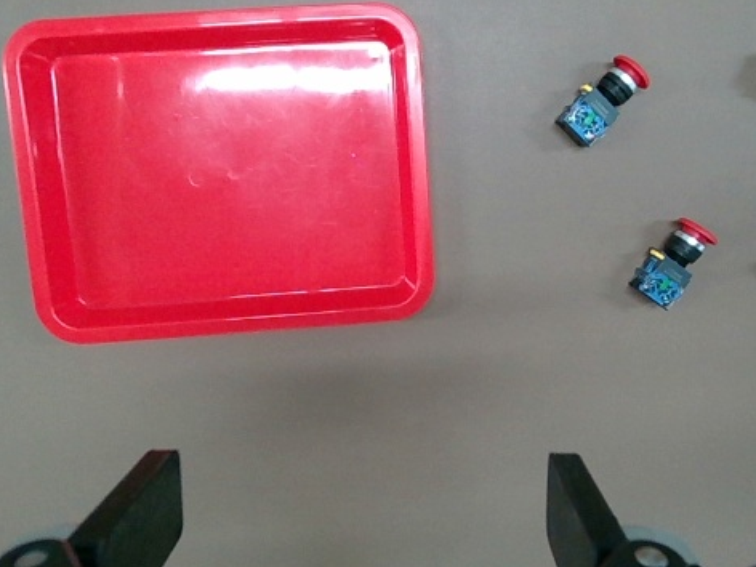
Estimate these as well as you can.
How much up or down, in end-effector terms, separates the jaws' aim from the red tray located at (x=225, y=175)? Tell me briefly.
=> 7.8 centimetres up in the tool frame.
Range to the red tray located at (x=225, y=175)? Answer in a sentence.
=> That's 53.4 centimetres.
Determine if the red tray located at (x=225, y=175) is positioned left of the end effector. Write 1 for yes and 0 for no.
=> 1
